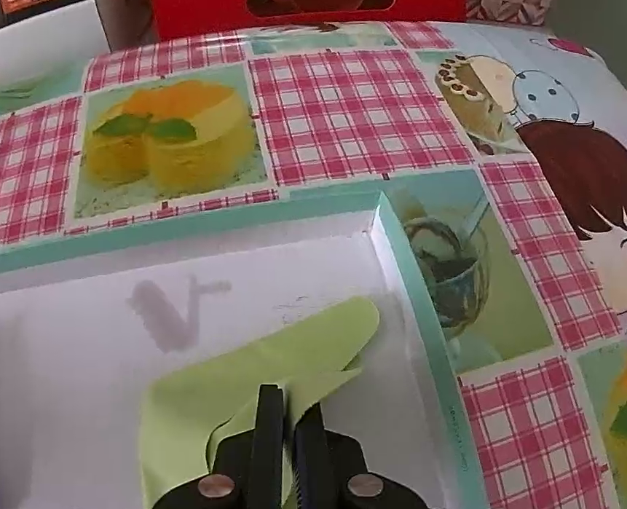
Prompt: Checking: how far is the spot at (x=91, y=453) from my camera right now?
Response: 16.0 cm

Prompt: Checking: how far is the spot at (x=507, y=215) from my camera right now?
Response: 23.9 cm

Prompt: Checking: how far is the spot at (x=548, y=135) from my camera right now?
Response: 27.4 cm

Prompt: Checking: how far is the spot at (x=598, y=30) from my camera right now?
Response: 75.0 cm

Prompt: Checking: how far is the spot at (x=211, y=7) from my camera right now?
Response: 37.0 cm

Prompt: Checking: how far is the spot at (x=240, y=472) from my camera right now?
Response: 8.6 cm

